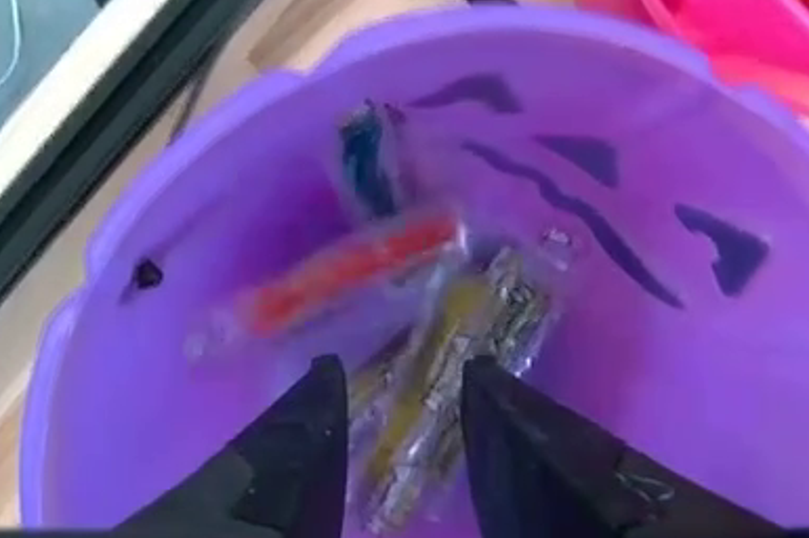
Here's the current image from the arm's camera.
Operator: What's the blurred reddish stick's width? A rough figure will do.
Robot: 17mm
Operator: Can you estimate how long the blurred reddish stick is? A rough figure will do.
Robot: 83mm
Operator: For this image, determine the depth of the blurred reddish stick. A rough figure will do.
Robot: 233mm
